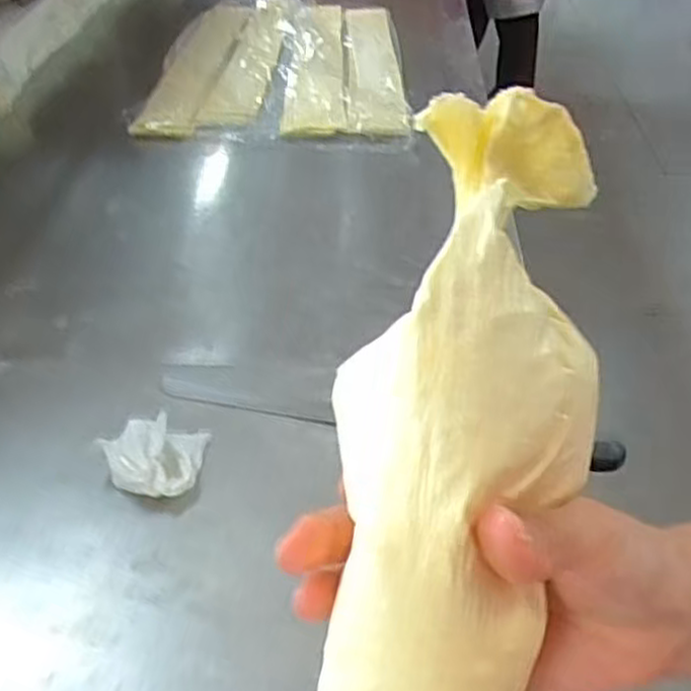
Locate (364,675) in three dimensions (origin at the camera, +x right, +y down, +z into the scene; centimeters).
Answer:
(0.5, 9.4, 22.9)

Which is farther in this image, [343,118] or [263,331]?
[343,118]

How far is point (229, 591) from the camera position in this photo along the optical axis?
0.586m

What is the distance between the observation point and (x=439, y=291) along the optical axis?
0.224 meters

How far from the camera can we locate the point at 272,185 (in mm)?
1083

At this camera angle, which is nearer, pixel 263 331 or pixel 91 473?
pixel 91 473

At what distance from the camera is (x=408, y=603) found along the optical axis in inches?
8.60

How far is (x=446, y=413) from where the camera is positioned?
21.7 cm

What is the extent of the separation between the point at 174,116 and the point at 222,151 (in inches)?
5.18

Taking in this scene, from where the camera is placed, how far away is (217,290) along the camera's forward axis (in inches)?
35.49

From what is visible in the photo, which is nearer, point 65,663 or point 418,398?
point 418,398

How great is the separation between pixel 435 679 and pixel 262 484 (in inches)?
18.02

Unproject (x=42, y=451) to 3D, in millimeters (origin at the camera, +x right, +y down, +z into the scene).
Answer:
(-265, 92, 699)

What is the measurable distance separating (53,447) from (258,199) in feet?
1.569

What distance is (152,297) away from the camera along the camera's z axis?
2.933 ft

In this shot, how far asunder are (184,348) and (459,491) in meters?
0.638

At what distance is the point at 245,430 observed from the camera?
28.09 inches

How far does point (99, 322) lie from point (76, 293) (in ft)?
0.228

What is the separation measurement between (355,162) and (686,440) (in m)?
1.378

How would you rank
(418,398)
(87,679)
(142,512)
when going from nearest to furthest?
(418,398), (87,679), (142,512)

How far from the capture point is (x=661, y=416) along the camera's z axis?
2091mm

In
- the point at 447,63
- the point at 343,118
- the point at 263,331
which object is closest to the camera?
the point at 263,331

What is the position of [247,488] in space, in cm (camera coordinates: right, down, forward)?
(-8.2, 12.0, 66.8)
